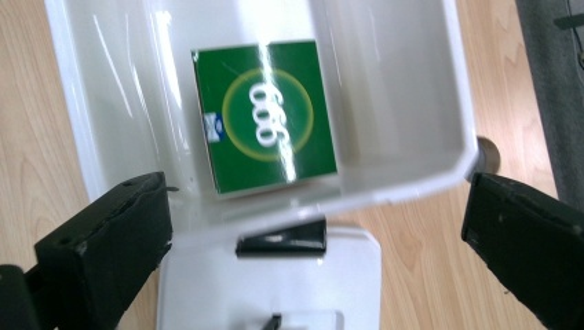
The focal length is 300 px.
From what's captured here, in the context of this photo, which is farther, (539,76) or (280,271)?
(539,76)

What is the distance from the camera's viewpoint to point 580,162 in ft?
3.615

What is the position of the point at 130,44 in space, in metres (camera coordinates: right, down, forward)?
(-0.128, -0.096, 0.236)

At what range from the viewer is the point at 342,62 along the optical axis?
10.49 inches

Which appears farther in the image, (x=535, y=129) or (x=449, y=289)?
(x=535, y=129)

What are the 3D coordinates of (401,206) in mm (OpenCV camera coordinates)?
(104, 40, 282)

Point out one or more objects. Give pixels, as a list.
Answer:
- white bin [413,103]
- green box [266,117]

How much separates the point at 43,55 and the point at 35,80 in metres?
0.020

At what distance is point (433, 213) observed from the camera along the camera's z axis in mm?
288

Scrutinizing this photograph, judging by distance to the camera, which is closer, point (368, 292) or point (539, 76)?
point (368, 292)

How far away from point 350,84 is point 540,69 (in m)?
1.204

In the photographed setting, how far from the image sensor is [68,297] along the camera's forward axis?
5.6 centimetres

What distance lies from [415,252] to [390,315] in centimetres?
6.4

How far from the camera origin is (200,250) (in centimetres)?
22.0

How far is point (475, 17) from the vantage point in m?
0.301

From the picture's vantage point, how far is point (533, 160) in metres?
0.312

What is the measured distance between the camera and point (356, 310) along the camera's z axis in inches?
9.55
